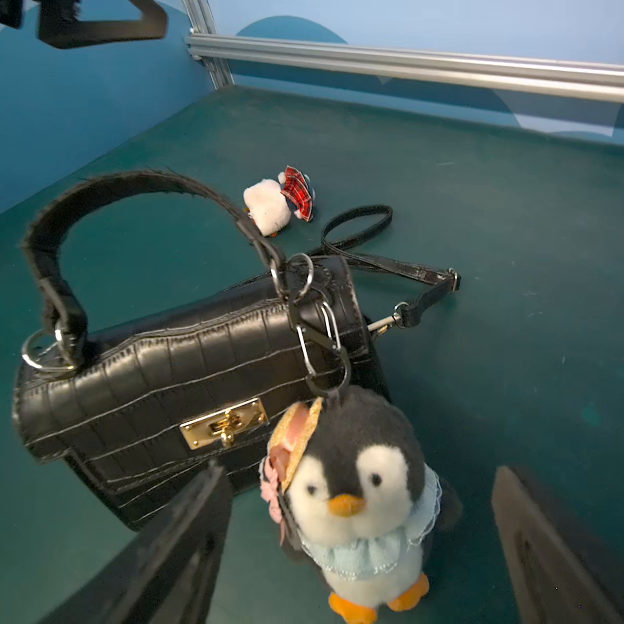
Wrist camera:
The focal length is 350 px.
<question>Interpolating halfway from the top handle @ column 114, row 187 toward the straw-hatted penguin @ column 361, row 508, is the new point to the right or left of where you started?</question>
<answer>right</answer>
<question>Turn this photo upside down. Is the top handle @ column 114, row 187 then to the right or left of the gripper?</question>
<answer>right</answer>
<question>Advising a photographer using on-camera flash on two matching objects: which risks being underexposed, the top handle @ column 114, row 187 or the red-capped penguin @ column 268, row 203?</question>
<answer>the red-capped penguin</answer>
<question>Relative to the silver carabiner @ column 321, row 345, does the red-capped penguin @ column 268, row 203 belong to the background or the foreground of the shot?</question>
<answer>the background</answer>
